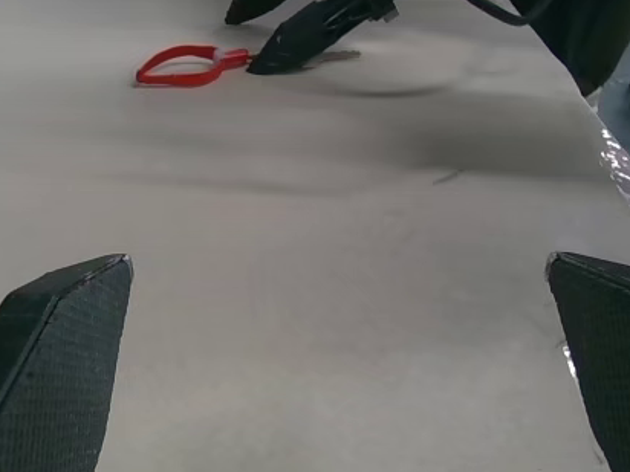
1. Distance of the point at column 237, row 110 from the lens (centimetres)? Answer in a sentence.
The depth at the point at column 237, row 110 is 32.0 cm.
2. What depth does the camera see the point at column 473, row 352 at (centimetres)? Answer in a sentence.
From the lens, the point at column 473, row 352 is about 22.1 cm away.
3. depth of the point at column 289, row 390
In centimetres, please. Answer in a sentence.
From the look of it, the point at column 289, row 390 is 20.0 cm from the camera.
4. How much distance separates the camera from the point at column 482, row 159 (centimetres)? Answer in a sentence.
The point at column 482, row 159 lies at roughly 31.3 cm from the camera.
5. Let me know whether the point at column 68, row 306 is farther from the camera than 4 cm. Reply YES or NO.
YES.
